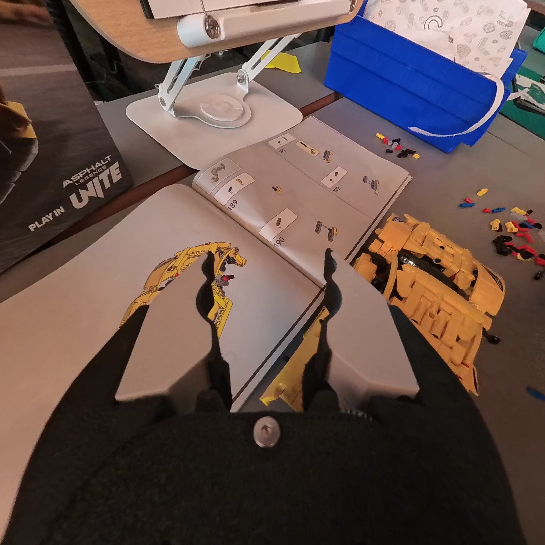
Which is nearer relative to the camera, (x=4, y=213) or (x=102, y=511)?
(x=102, y=511)

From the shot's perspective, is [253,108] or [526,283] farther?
[253,108]

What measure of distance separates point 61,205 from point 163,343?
0.212 metres

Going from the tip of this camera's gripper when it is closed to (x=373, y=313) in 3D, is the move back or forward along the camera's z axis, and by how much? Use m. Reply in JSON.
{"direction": "back", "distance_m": 0.067}

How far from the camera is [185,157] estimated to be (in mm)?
288

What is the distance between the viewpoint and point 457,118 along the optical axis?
1.158 ft

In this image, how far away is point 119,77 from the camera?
1420 mm

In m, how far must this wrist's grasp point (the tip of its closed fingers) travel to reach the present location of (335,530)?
0.129

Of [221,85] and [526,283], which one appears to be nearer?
[526,283]

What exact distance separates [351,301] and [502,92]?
0.427 metres

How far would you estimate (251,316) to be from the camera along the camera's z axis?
0.198 meters

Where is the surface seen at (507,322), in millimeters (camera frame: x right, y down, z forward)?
(262, 55, 255)

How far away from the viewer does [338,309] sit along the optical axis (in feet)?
0.303

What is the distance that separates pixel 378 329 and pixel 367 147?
15.10 inches

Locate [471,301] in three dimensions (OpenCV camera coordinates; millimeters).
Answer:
(175, 25, 202)

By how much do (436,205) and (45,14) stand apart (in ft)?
1.398

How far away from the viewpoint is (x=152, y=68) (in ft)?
5.055

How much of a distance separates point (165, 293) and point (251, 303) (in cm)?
11.1

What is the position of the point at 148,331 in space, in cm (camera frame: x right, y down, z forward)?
(-4.3, 2.0, 7.8)

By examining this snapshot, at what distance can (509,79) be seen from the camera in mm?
422

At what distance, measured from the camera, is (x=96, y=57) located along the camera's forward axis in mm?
1409

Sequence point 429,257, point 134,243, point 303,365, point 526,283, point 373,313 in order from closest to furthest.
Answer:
point 373,313 < point 303,365 < point 134,243 < point 429,257 < point 526,283

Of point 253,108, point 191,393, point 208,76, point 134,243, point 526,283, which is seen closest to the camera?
point 191,393

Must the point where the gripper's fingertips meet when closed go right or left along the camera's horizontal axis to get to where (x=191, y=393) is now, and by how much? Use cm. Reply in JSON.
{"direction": "left", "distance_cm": 2.3}

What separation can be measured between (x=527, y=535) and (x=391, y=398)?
9.83 inches

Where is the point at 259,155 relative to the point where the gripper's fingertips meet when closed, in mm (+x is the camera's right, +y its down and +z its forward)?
(-16, -135, 140)

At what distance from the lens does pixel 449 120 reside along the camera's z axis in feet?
1.183
